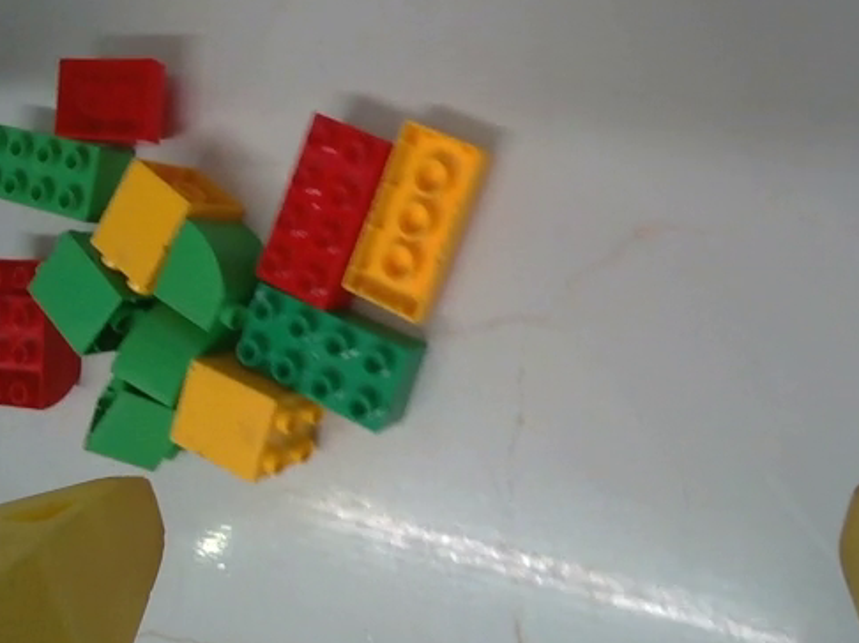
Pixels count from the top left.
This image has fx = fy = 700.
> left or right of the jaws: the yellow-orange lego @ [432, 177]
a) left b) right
a
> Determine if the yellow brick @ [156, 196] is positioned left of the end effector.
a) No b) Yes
b
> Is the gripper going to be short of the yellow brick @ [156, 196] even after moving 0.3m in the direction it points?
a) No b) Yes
a
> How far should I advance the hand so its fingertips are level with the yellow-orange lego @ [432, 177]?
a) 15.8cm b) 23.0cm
a
